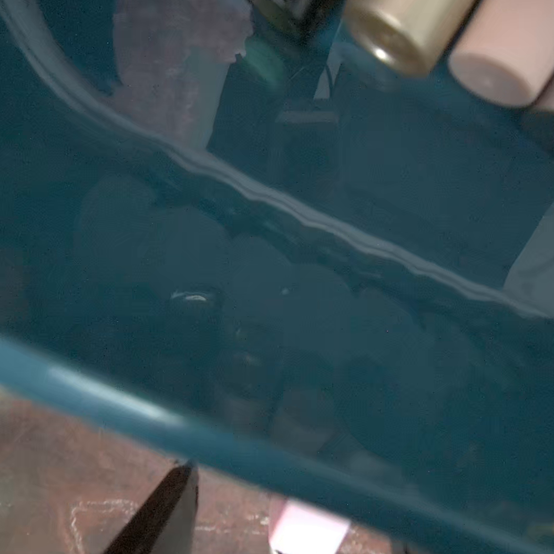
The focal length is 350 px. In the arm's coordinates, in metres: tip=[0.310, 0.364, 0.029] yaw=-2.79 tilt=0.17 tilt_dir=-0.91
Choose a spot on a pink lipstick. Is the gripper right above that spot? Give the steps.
Pink lipstick: at (306, 533)
Where the gripper would land: (294, 430)
Offset right in the image ≈ 0.005 m
Offset up in the image ≈ -0.019 m
Image right, in the arm's axes = (cos(yaw), sin(yaw)) = (cos(-2.79), sin(-2.79)) = (-0.939, -0.344)
Image up, in the arm's axes = (-sin(yaw), cos(yaw)) = (0.344, -0.939)
Move = offset right × image right + offset up × image up = 0.005 × (-0.939, -0.344) + (-0.019) × (0.344, -0.939) = (-0.011, 0.016) m
Target = tip + move = (0.310, 0.364) + (-0.011, 0.016) = (0.299, 0.380) m
Length of the move = √((-0.011)² + 0.016²) = 0.019 m
Lined up (within 0.02 m)? 0.019 < 0.02, so yes
